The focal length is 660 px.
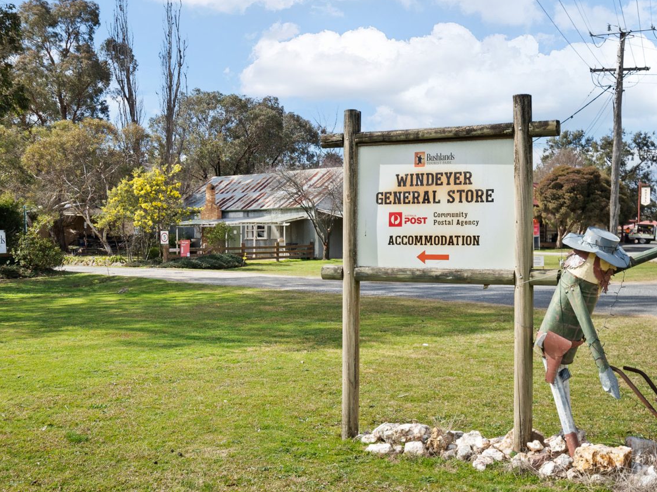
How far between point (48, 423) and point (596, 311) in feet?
37.1

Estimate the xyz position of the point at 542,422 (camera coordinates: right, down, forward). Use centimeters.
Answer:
(201, 167, 606)

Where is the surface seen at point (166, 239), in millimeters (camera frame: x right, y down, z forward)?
(-8117, -329, 33581)

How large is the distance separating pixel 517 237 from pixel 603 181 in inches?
1868

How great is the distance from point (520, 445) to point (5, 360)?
7.60 meters

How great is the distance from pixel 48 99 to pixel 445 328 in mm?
55994

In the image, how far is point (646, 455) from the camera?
4596 millimetres

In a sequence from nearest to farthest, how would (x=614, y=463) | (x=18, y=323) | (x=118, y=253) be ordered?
(x=614, y=463)
(x=18, y=323)
(x=118, y=253)

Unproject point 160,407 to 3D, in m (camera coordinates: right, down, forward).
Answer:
(-1.69, 1.63, 6.77)

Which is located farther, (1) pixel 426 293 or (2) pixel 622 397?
(1) pixel 426 293

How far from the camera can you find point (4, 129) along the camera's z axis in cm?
4694

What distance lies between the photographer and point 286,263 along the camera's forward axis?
37.2 metres

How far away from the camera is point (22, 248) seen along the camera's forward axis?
91.0ft

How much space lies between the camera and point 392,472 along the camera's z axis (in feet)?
15.7

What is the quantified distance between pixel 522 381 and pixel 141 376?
508cm

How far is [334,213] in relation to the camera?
136 feet

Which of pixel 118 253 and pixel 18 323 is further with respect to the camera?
pixel 118 253

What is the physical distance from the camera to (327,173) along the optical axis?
146 ft

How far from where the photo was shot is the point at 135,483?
4.71 metres

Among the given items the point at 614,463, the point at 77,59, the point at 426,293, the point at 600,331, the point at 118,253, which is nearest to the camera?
the point at 614,463

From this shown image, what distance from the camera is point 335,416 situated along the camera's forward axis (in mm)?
6338

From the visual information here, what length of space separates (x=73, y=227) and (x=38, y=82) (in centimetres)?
1533

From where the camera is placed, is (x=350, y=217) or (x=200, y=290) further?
(x=200, y=290)
